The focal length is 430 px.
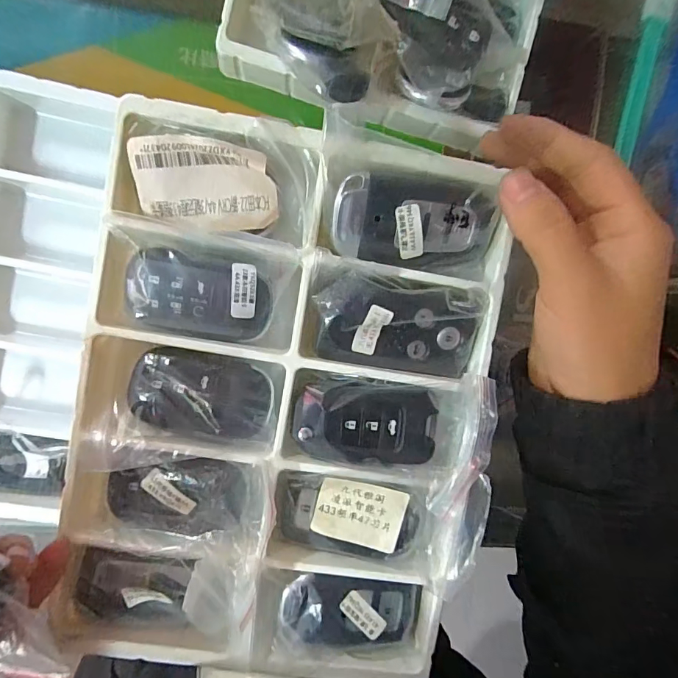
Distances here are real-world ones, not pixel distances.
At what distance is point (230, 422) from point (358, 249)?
3.71 inches

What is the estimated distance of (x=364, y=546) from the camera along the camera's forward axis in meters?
0.20

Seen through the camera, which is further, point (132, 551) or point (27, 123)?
point (27, 123)

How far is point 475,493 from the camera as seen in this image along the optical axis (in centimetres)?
19.4

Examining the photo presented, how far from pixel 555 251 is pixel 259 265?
119 millimetres

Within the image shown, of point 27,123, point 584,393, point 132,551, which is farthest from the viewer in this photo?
point 27,123

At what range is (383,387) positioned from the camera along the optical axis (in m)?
0.19

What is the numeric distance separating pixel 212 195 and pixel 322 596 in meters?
0.18

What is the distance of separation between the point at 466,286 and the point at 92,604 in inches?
8.61

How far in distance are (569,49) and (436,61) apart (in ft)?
1.20

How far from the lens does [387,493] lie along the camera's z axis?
19.6 cm

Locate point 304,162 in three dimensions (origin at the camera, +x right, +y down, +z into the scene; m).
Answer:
(-0.015, -0.074, 0.183)

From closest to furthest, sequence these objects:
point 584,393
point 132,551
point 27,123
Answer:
point 584,393 → point 132,551 → point 27,123

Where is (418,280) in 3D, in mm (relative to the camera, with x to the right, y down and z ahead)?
(35, -25, 188)

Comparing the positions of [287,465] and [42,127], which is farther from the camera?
[42,127]

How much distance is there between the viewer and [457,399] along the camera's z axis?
193 millimetres

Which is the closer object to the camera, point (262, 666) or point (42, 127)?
point (262, 666)

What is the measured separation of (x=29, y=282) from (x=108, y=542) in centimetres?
16.5

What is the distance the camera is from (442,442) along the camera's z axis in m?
0.20

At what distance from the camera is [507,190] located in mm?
171

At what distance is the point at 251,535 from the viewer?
0.19m

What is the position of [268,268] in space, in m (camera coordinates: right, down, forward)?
(-0.032, -0.032, 0.193)

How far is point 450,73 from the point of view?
0.24 metres
